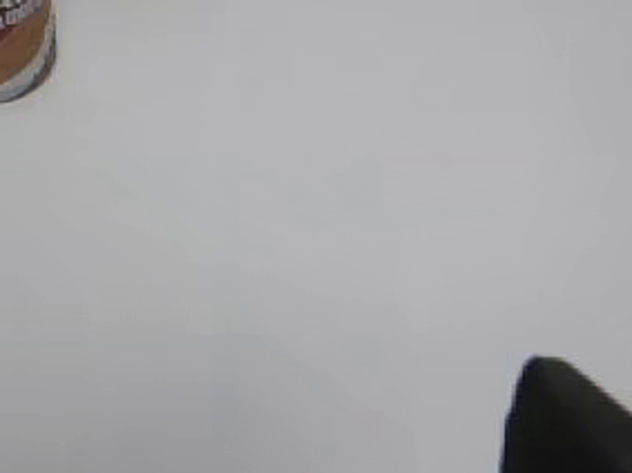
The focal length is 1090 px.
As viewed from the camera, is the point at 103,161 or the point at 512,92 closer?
the point at 103,161

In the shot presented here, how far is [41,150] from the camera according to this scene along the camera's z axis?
1.440 ft

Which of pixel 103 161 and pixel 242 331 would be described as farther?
pixel 103 161

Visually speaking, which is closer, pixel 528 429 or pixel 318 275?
pixel 528 429

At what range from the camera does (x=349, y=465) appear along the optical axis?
0.37 m

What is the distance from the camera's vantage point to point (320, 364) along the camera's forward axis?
1.288 ft

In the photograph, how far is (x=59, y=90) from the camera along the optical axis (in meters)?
0.46

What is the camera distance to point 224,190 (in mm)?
435

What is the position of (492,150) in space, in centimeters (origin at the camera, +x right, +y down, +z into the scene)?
(7.3, -3.6, 45.9)

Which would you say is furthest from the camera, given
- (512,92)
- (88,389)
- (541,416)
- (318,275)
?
(512,92)

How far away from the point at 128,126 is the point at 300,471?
166 mm

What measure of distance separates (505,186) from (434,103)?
5.0 centimetres

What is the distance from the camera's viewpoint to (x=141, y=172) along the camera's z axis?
1.431 ft

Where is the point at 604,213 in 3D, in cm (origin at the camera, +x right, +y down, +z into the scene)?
(11.4, -0.9, 44.5)

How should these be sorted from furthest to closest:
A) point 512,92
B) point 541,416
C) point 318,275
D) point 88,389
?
point 512,92
point 318,275
point 88,389
point 541,416

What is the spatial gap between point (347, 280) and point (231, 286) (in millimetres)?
44

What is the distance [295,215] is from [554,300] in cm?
10.3

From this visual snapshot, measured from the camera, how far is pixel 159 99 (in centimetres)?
46.1

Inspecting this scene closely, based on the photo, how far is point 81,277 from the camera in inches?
15.94

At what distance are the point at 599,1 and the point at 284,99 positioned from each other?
162 millimetres

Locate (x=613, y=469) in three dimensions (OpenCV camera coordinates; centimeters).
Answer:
(2.5, 2.0, 9.6)

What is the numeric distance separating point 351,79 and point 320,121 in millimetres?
29

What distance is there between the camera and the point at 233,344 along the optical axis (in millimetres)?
394
